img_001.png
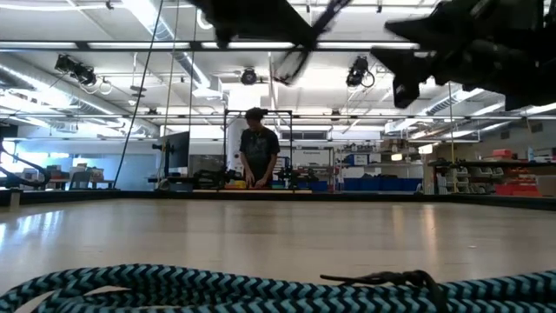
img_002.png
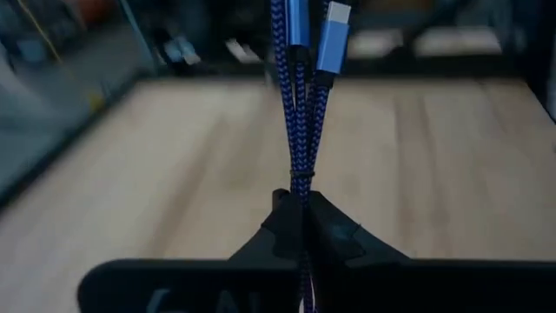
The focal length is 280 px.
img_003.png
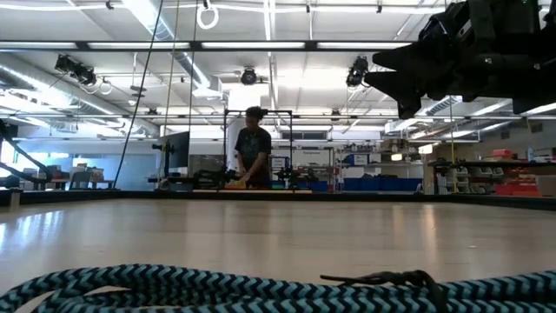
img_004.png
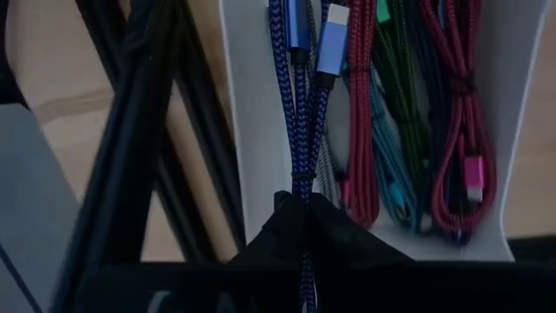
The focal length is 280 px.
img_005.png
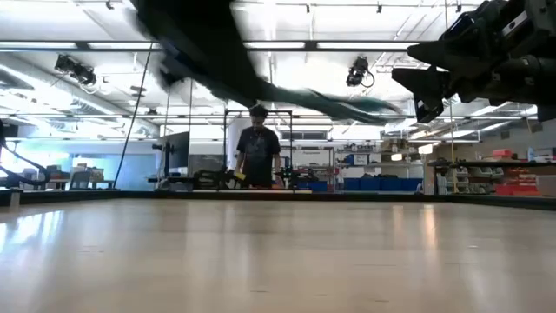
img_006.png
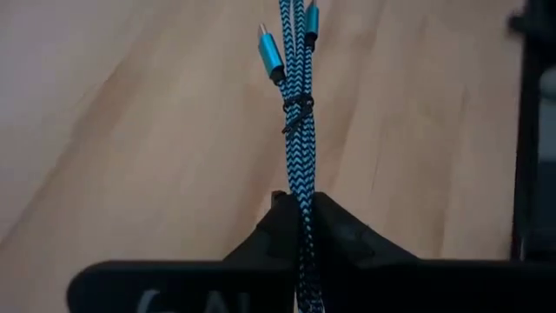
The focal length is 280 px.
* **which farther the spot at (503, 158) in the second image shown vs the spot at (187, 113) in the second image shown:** the spot at (187, 113) in the second image shown
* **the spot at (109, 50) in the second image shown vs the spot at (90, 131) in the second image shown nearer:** the spot at (90, 131) in the second image shown
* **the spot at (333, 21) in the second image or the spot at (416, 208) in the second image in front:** the spot at (333, 21) in the second image
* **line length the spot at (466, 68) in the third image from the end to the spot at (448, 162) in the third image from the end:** 6 cm
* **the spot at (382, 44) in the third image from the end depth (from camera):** 17 cm
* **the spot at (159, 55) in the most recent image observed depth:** 21 cm
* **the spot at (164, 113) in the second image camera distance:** 53 cm
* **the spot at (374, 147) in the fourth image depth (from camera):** 19 cm
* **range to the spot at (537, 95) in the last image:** 26 cm
